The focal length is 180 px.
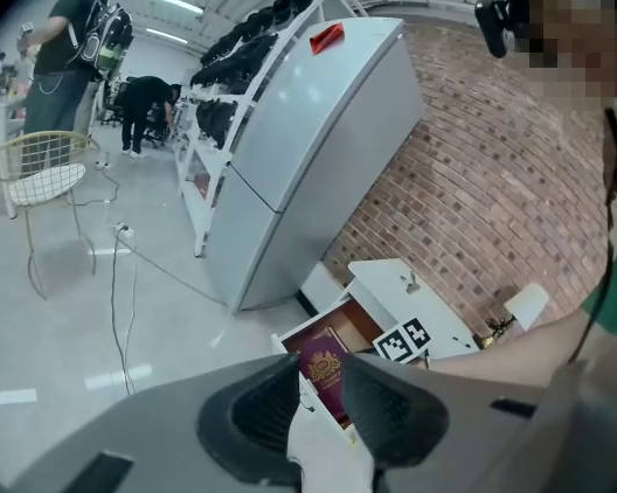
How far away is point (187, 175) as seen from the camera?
160.0 cm

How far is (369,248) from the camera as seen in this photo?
3.384 feet

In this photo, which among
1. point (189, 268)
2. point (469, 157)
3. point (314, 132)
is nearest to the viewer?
point (314, 132)

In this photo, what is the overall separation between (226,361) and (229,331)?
0.573 feet

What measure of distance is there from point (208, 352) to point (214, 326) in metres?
0.151

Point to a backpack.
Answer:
(112, 40)

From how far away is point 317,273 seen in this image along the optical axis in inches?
47.86

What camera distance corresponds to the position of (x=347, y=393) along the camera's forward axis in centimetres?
8.4

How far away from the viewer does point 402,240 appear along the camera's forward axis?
2.969 ft

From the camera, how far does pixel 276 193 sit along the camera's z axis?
63.9 centimetres

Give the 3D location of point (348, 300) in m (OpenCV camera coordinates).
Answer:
(0.135, 0.182, 0.560)

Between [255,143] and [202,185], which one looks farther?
[202,185]

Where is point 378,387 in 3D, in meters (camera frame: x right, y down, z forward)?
(0.030, 0.061, 0.059)

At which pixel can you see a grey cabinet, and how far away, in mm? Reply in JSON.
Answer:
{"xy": [292, 141], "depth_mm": 587}

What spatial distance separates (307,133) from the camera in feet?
1.784

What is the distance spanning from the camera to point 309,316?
124.4 cm

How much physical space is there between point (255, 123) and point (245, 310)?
1.032 meters

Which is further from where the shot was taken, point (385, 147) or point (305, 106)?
point (385, 147)

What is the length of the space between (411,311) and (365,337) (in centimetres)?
20.8
